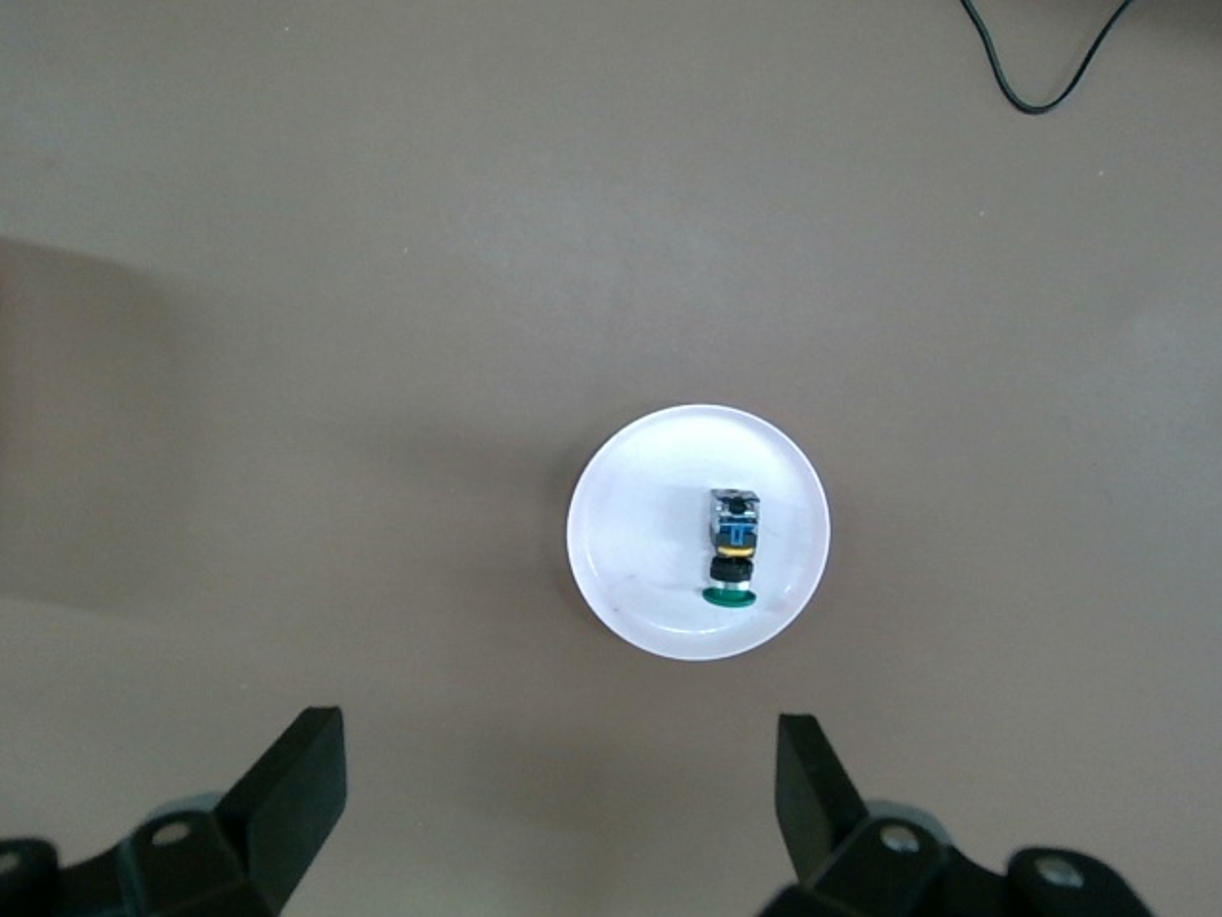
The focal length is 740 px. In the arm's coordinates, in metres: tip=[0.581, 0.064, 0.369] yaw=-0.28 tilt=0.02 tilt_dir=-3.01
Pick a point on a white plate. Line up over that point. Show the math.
White plate: at (631, 497)
Going straight down, the gripper lands at: (603, 482)
Error right in the image ≈ 0.019 m
Error up in the image ≈ -0.011 m
Image right, in the arm's axes = (cos(yaw), sin(yaw)) = (cos(-0.28), sin(-0.28)) = (0.961, -0.276)
Image up, in the arm's axes = (-sin(yaw), cos(yaw)) = (0.276, 0.961)
Move = error right * image right + error up * image up = 0.019 * (0.961, -0.276) + (-0.011) * (0.276, 0.961) = (0.015, -0.016) m
Target = tip + move = (0.581, 0.064) + (0.015, -0.016) = (0.596, 0.048) m
Length of the move = sqrt(0.015^2 + (-0.016)^2) = 0.022 m
Lined up to begin with (within 0.02 m)? 0.022 >= 0.02, so no
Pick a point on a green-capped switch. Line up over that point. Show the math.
Green-capped switch: at (732, 545)
Going straight down, the gripper lands at: (603, 482)
Error right in the image ≈ 0.087 m
Error up in the image ≈ -0.039 m
Image right, in the arm's axes = (cos(yaw), sin(yaw)) = (cos(-0.28), sin(-0.28)) = (0.961, -0.276)
Image up, in the arm's axes = (-sin(yaw), cos(yaw)) = (0.276, 0.961)
Move = error right * image right + error up * image up = 0.087 * (0.961, -0.276) + (-0.039) * (0.276, 0.961) = (0.073, -0.061) m
Target = tip + move = (0.581, 0.064) + (0.073, -0.061) = (0.654, 0.003) m
Length of the move = sqrt(0.073^2 + (-0.061)^2) = 0.095 m
Lined up to begin with (within 0.02 m)? 0.095 >= 0.02, so no
